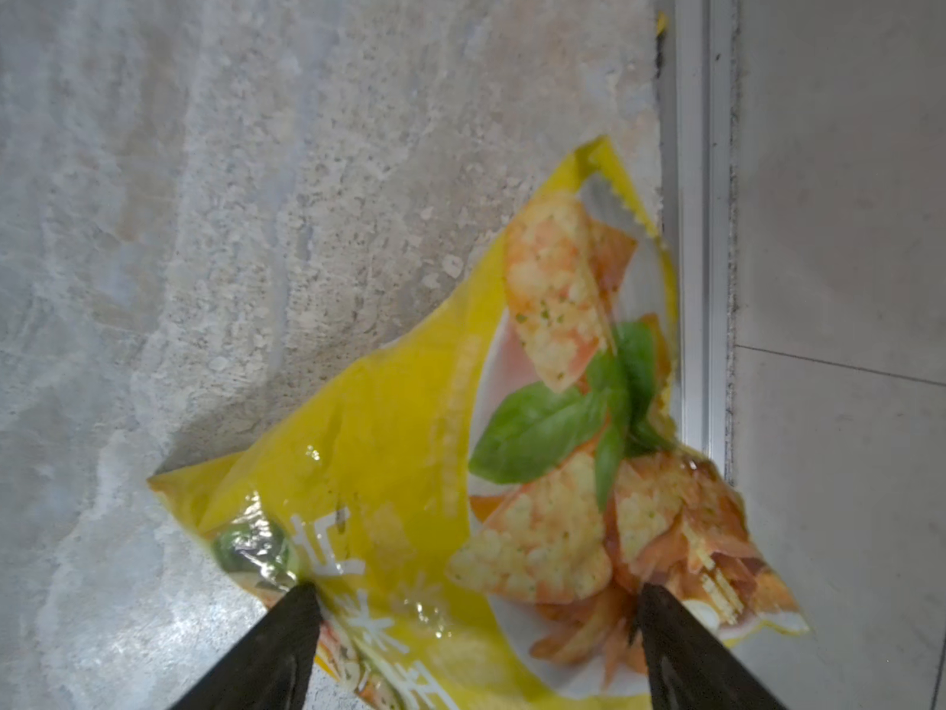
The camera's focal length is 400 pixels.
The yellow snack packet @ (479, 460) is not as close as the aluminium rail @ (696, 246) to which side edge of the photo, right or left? Right.
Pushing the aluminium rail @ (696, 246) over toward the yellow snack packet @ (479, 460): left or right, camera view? Left.
